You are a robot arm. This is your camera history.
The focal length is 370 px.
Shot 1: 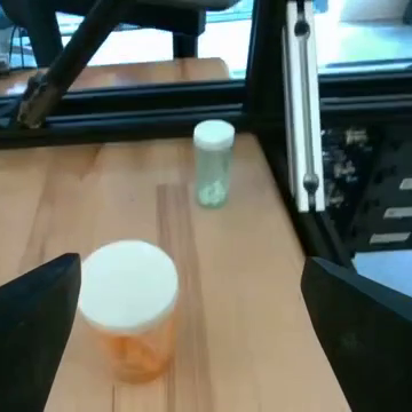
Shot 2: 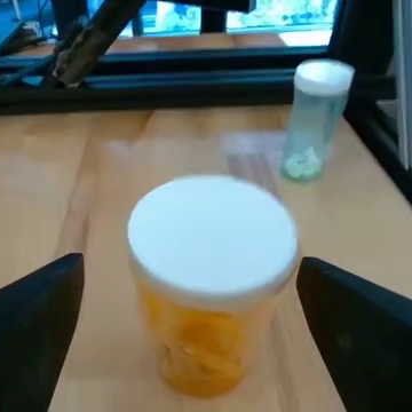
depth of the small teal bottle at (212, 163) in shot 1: 10 inches
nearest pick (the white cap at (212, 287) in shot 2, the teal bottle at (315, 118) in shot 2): The white cap
